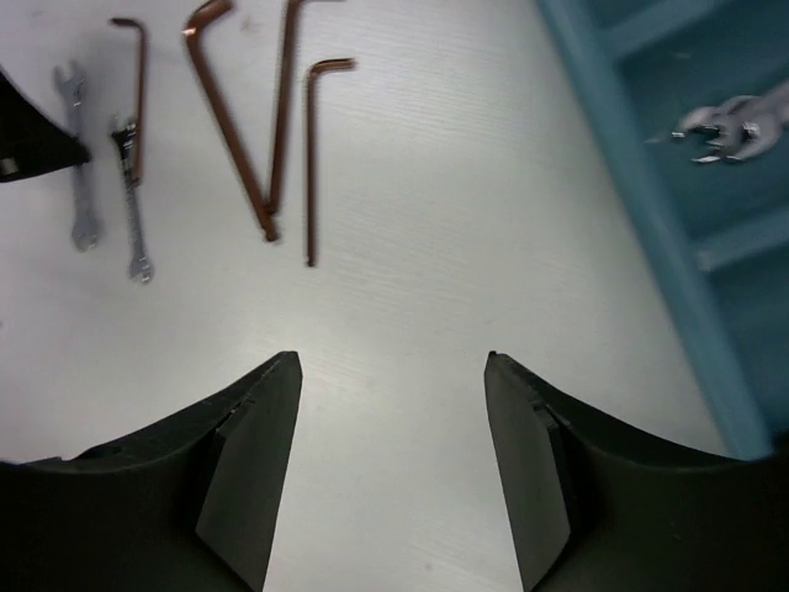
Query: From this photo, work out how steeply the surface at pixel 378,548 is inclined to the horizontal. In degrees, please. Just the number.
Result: 0
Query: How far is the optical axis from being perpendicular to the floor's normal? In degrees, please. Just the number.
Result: 74
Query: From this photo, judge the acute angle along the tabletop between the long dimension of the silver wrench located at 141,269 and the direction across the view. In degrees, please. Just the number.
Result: 85
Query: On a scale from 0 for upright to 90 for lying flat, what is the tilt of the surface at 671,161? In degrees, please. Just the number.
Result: 89
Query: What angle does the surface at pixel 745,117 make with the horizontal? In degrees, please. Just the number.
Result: 1
